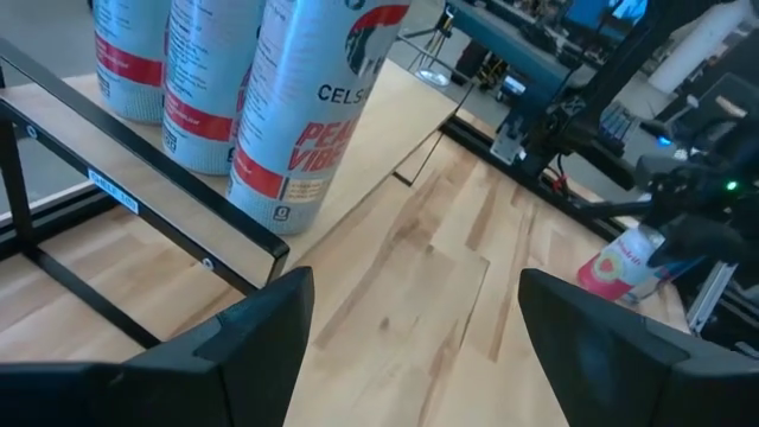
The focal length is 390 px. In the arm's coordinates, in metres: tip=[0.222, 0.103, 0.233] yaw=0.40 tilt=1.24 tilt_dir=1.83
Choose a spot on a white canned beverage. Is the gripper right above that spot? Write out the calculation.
White canned beverage: at (327, 39)
Spot straight below the gripper: below the image
Error right in the image ≈ -0.046 m
Error up in the image ≈ 0.090 m
Image right, in the arm's axes = (cos(yaw), sin(yaw)) = (cos(0.40), sin(0.40)) = (0.921, 0.389)
Image up, in the arm's axes = (-sin(yaw), cos(yaw)) = (-0.389, 0.921)
Move = error right · image right + error up · image up = -0.046 · (0.921, 0.389) + 0.090 · (-0.389, 0.921) = (-0.077, 0.065) m
New position = tip + move = (0.222, 0.103) + (-0.077, 0.065) = (0.145, 0.168) m
Length of the move = √((-0.077)² + 0.065²) = 0.101 m
Lined up (within 0.02 m)? 0.101 ≥ 0.02, so no
